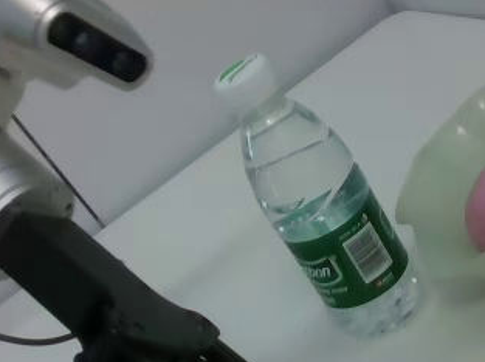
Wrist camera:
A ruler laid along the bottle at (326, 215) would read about 17.9 cm.
